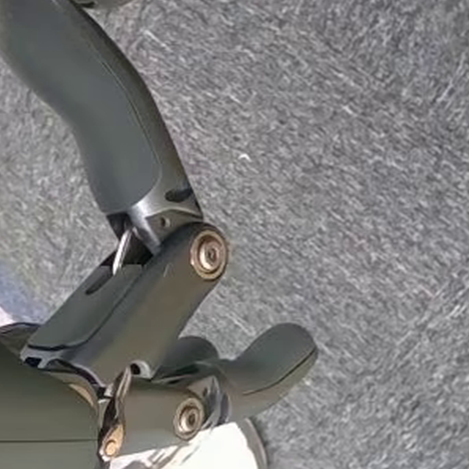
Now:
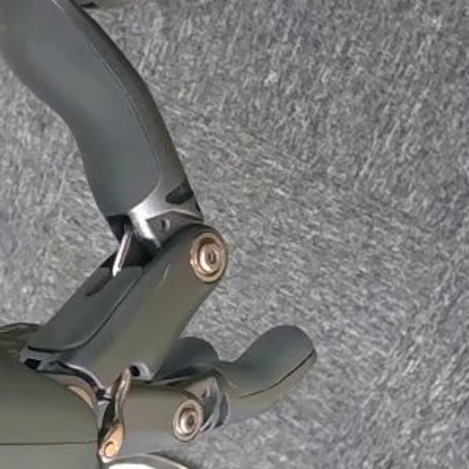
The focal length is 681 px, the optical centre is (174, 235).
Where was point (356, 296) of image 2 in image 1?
[410, 230]
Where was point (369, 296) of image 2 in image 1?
[424, 232]
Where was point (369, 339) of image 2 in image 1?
[416, 276]
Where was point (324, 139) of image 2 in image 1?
[405, 57]
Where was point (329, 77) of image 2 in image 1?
out of view
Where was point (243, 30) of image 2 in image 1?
out of view
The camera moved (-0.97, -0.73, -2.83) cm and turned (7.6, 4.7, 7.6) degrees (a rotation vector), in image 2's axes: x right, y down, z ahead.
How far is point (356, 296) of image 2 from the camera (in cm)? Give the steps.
In image 1: (410, 230)
Lens distortion: small
Corrected for the turn = (410, 230) rotated by (-7.6, -4.7, -7.6) degrees = (353, 293)
Shift in x = 353 - 356 = -3 px, too small to triangulate
Depth by eye ≈ 83.9 cm
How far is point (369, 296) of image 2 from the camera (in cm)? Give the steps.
In image 1: (424, 232)
Lens distortion: small
Corrected for the turn = (424, 232) rotated by (-7.6, -4.7, -7.6) degrees = (367, 293)
Shift in y = 293 - 296 = -3 px, too small to triangulate
Depth by eye ≈ 83.2 cm
